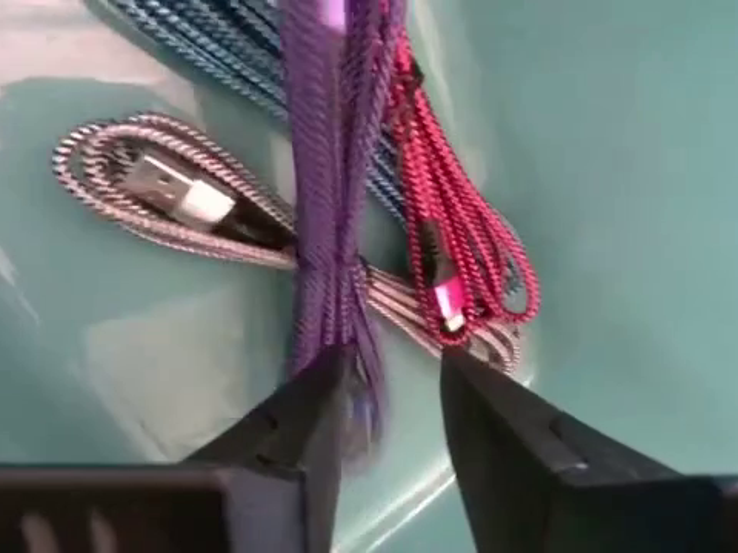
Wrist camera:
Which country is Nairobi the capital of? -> Nairobi is the capital of Kenya.
How much depth separates the purple lead at pixel column 328, row 183 from the magenta lead at pixel column 455, row 231 (centimetres)? -> 5
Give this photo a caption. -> A gripper reaches over a colourful pile of braided cables.
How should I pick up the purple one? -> Grip the bundle gently around its middle.
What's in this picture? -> Several bundled braided cables in different colours lie on a shiny green-blue surface, with dark gripper fingers at the bottom.
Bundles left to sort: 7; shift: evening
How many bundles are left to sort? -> There are 7 bundles left to sort.
In this picture, how far from the camera is the grey lead at pixel column 157, row 183 (centimetres)? -> 12
what is distance between the purple lead at pixel column 328, row 183 and the grey lead at pixel column 157, row 183
I need it in centimetres. -> 4
